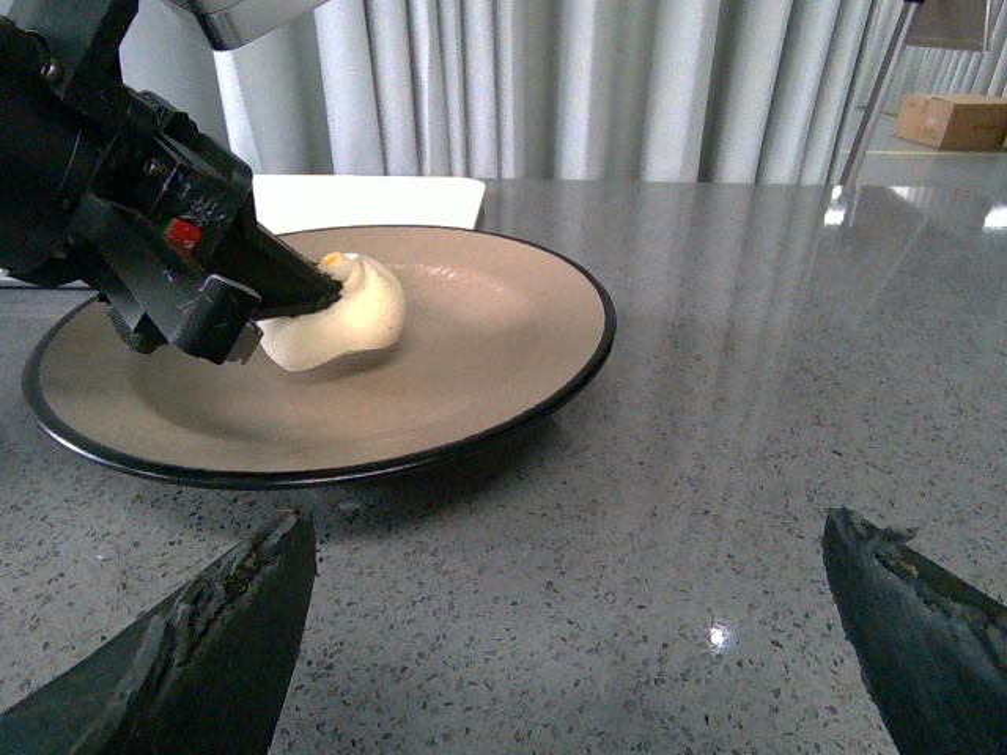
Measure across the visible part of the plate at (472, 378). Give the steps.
Physical size ≈ 20.5 cm
Opposite edges: (24, 394), (616, 320)
Size in pixels = sqrt((616 - 24)^2 + (394 - 320)^2) = 597 px
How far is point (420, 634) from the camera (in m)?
0.180
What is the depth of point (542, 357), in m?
0.245
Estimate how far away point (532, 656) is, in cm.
17.4
